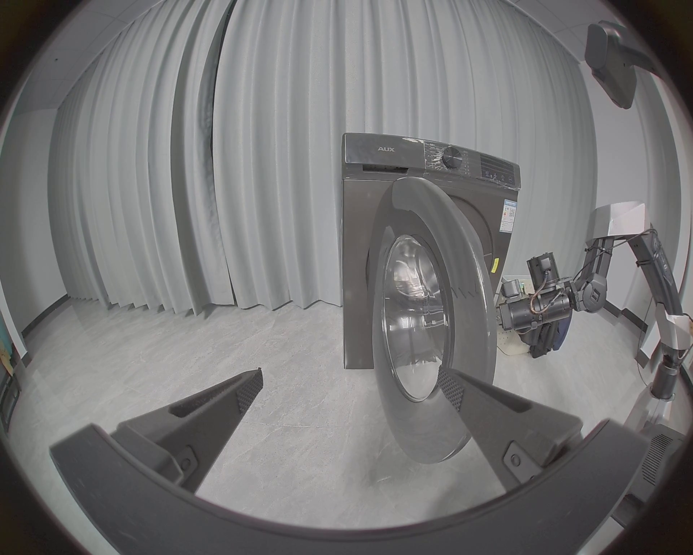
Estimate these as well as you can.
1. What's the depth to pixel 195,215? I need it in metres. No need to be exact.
0.84 metres
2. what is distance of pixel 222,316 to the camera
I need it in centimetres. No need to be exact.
107 centimetres
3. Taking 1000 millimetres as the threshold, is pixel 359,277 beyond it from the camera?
no
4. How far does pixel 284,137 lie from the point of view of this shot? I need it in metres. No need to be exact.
0.77 metres
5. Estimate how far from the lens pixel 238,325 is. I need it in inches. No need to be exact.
39 inches
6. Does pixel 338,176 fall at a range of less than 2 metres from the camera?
yes
